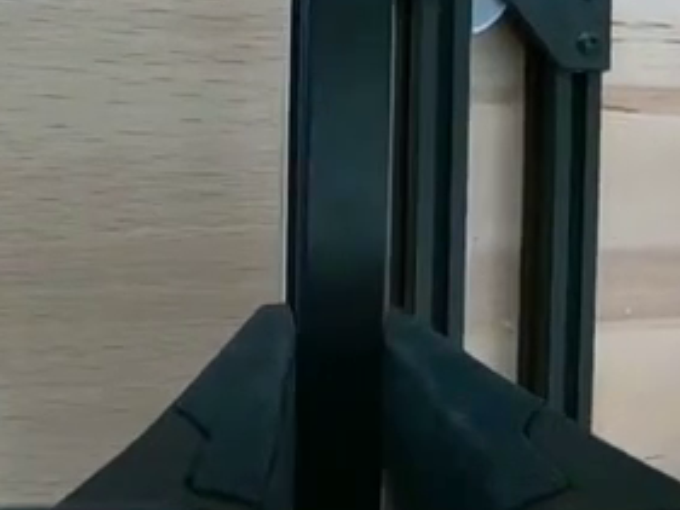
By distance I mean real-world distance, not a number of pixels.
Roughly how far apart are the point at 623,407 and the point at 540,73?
5.57 inches

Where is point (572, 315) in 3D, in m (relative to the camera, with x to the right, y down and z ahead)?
(0.090, 0.023, 0.316)

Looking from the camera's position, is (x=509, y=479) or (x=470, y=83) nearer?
(x=509, y=479)

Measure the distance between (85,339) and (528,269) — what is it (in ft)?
0.557

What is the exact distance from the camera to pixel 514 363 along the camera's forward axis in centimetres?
31.8

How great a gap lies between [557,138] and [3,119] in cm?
20.1

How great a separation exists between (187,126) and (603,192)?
0.565 feet

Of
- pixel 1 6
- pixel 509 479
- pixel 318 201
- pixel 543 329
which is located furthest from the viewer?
pixel 543 329

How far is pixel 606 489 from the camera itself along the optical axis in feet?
0.210

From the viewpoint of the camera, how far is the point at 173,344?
0.269 m

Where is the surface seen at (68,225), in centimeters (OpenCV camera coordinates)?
(-9.0, -1.0, 25.4)

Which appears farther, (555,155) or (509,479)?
(555,155)

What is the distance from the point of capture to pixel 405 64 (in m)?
0.289

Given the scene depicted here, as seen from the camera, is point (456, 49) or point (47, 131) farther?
point (456, 49)

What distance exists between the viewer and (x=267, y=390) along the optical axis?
0.078 metres

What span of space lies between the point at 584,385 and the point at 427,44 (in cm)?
14.4

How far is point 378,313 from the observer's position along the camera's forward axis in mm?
95

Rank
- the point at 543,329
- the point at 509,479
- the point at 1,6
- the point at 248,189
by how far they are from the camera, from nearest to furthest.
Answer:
1. the point at 509,479
2. the point at 1,6
3. the point at 248,189
4. the point at 543,329

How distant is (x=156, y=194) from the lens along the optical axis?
0.263 m

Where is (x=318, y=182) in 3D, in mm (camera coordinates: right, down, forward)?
(-3, -9, 94)

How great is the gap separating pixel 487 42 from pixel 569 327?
115mm

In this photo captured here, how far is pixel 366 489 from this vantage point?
96mm

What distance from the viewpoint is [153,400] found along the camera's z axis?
26.8 centimetres
